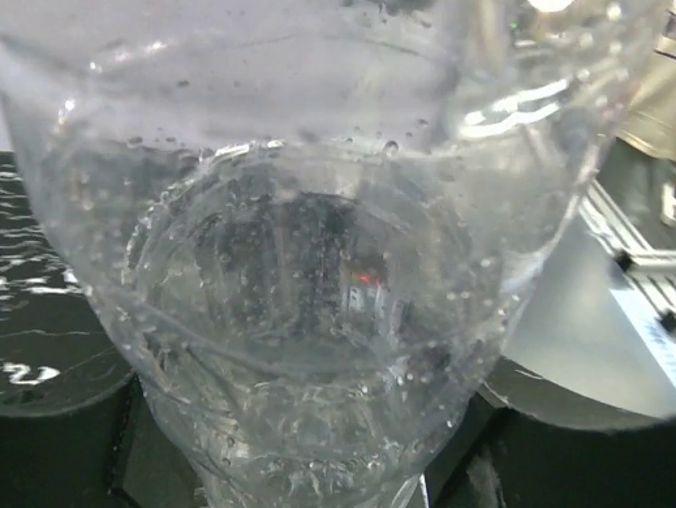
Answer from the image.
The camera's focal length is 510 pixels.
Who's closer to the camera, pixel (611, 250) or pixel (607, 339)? Pixel (607, 339)
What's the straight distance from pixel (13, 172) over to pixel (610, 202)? 96.4 centimetres
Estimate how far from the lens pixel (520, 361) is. 61.1 centimetres
